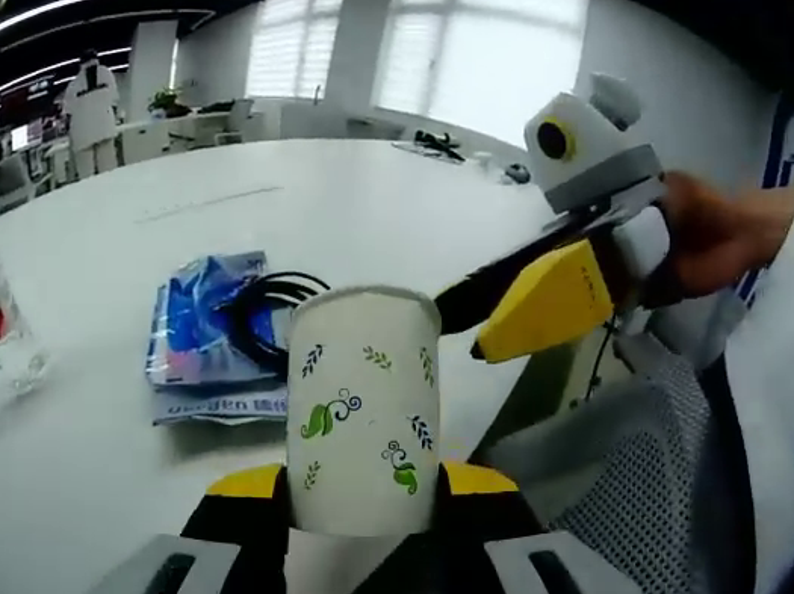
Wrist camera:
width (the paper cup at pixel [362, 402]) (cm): 5.0
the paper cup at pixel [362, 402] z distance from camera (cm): 9.4
